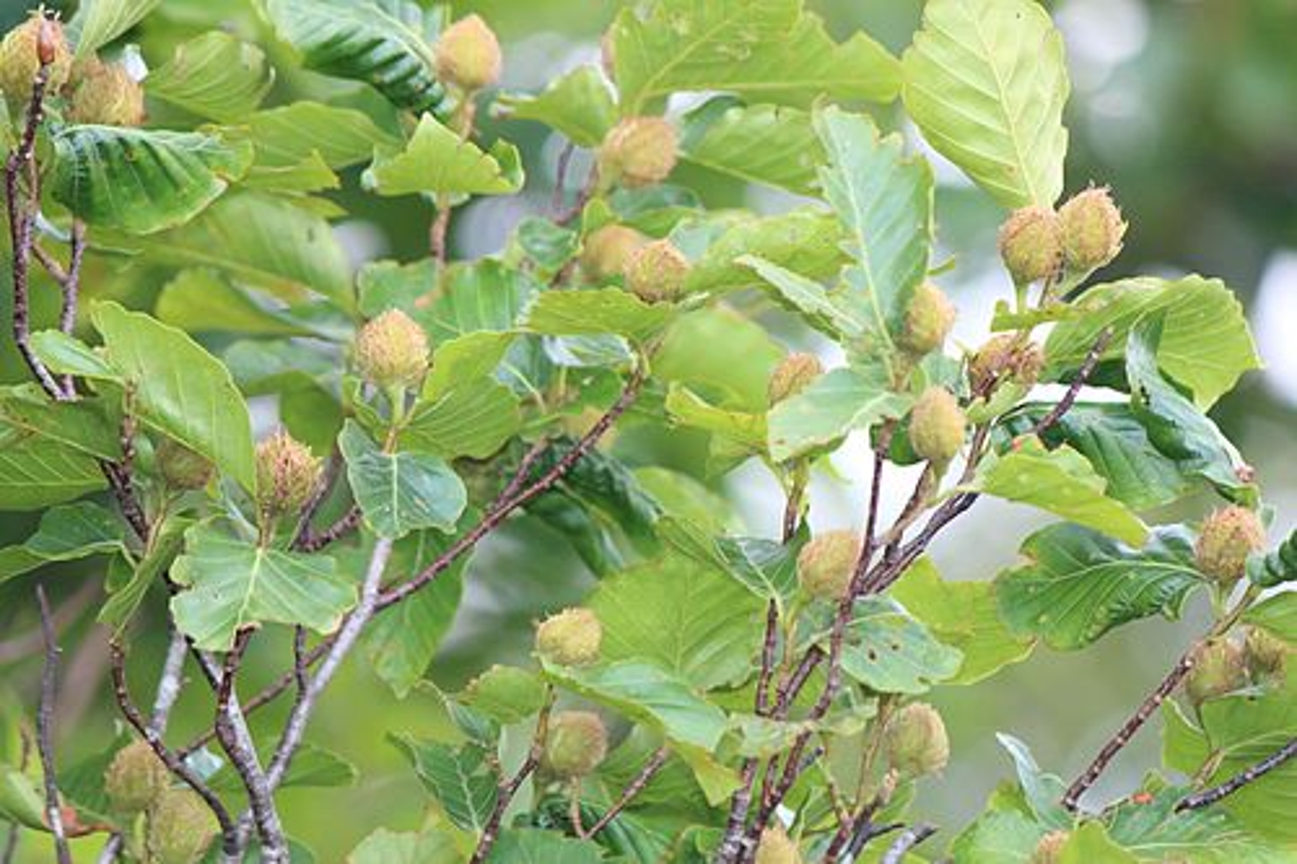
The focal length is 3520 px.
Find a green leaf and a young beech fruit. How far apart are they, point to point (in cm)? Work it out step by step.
Green leaf: pixel (878, 219), depth ≈ 92.5 cm
Young beech fruit: pixel (284, 473), depth ≈ 90.5 cm
Difference in the image plane ≈ 16.8 cm
Depth difference = 92.5 - 90.5 = 2.0 cm
Straight-line distance = √(difference in the image plane² + depth difference²) = √(16.8² + 2.0²) = 16.9 cm
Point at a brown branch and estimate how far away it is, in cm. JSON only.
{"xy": [167, 751], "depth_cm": 91.3}
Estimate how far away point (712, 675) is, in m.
0.947
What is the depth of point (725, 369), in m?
1.177
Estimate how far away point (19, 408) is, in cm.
91.0
